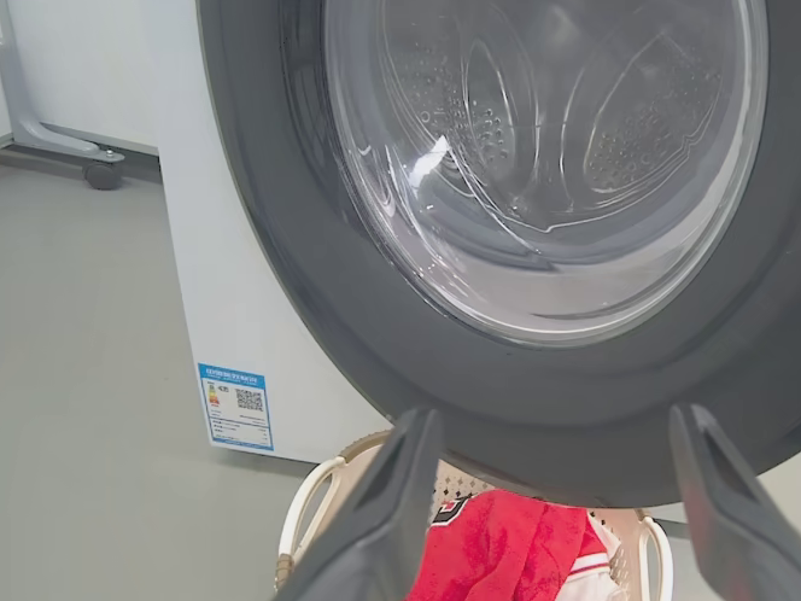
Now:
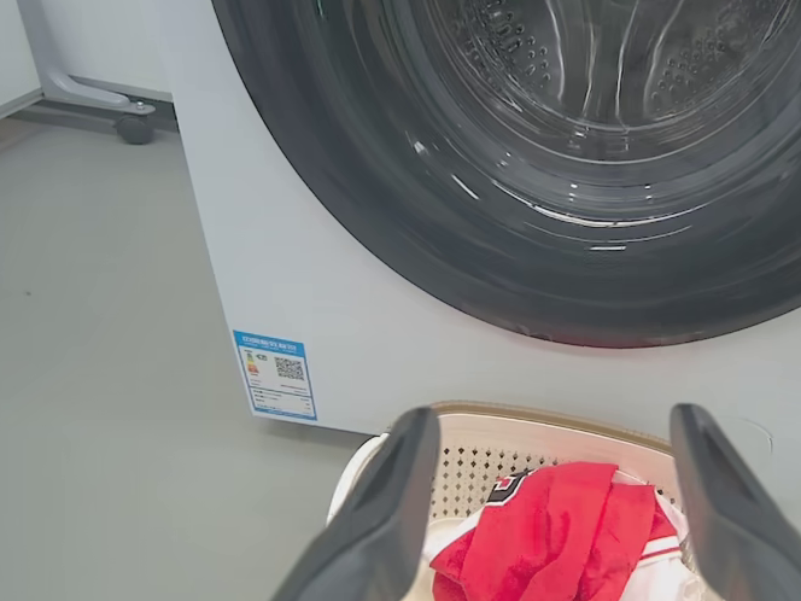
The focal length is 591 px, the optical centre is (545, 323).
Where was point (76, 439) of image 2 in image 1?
[33, 468]
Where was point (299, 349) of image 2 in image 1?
[260, 381]
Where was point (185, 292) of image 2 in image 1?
[146, 331]
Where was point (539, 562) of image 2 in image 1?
[478, 575]
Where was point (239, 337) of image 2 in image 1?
[203, 369]
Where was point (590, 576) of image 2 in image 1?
[524, 586]
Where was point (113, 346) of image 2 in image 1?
[73, 381]
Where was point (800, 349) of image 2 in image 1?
hidden
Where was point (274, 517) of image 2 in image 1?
[227, 543]
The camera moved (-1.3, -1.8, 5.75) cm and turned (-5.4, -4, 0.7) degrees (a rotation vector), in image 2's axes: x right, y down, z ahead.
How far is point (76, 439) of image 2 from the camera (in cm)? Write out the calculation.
Match in image 1: (33, 468)
Lens distortion: too large to triangulate
Estimated depth ≈ 55.8 cm
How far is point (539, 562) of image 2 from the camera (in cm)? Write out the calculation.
Match in image 1: (478, 575)
Lens distortion: small
Without the rotation = (478, 575) rotated by (5.4, 4, -0.7) degrees = (524, 511)
Parallax in y = 511 - 562 = -51 px
Pixels from centre = 511 - 323 = 188 px
Depth = (focal length · move down - pixels from centre · move ahead) / parallax = (591 · (-1.8) - 188 · 5.75) / (-51) = (-1063.8 - 1081) / (-51) = -2144.8 / (-51) = 42.1 cm
